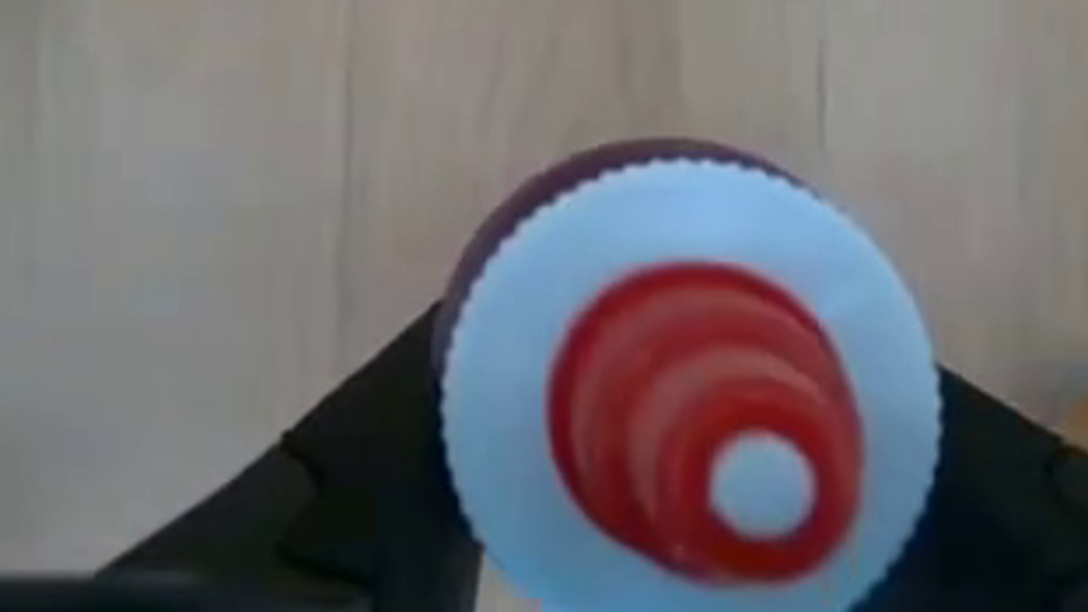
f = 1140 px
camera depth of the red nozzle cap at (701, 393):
0.054 m
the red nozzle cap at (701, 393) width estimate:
0.015 m
